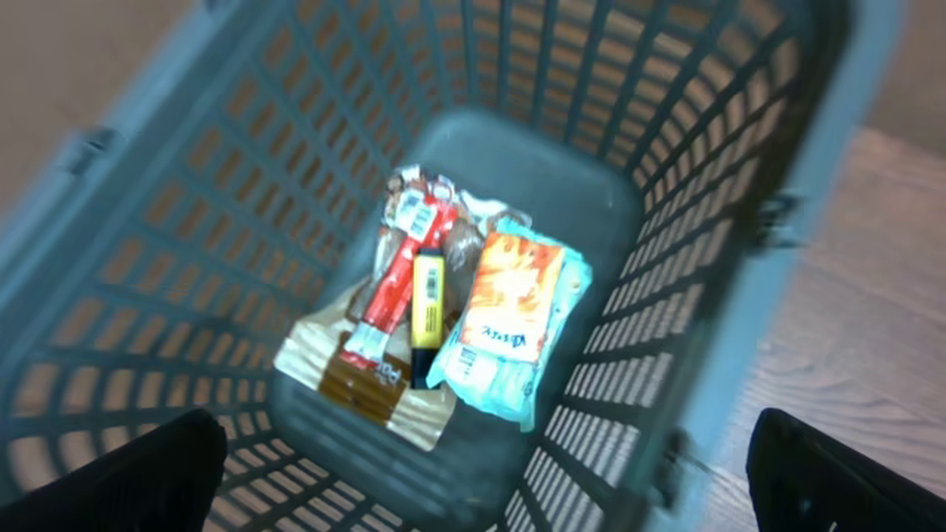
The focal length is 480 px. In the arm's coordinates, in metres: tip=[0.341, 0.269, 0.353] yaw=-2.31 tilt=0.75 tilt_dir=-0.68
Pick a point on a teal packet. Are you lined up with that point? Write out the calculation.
Teal packet: pixel (494, 383)
Where the gripper would land if it went straight down: (495, 419)
Offset right in the picture ≈ 0.002 m
Offset up in the picture ≈ 0.023 m
Picture right, in the arm's axes = (cos(yaw), sin(yaw)) = (cos(-2.31), sin(-2.31)) = (-0.674, -0.739)
Picture up, in the arm's axes = (-sin(yaw), cos(yaw)) = (0.739, -0.674)
Move = offset right × picture right + offset up × picture up = 0.002 × (-0.674, -0.739) + 0.023 × (0.739, -0.674) = (0.016, -0.017) m
New position = tip + move = (0.341, 0.269) + (0.016, -0.017) = (0.357, 0.252) m
Length of the move = √(0.016² + (-0.017)²) = 0.023 m
Lined up (within 0.02 m)? 0.023 ≥ 0.02, so no
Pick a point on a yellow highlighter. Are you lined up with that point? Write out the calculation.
Yellow highlighter: pixel (429, 263)
Where the gripper would land if it went straight down: (495, 419)
Offset right in the picture ≈ -0.052 m
Offset up in the picture ≈ 0.121 m
Picture right, in the arm's axes = (cos(yaw), sin(yaw)) = (cos(-2.31), sin(-2.31)) = (-0.674, -0.739)
Picture up, in the arm's axes = (-sin(yaw), cos(yaw)) = (0.739, -0.674)
Move = offset right × picture right + offset up × picture up = -0.052 × (-0.674, -0.739) + 0.121 × (0.739, -0.674) = (0.124, -0.043) m
New position = tip + move = (0.341, 0.269) + (0.124, -0.043) = (0.465, 0.226) m
Length of the move = √(0.124² + (-0.043)²) = 0.131 m
Lined up (within 0.02 m)? 0.131 ≥ 0.02, so no
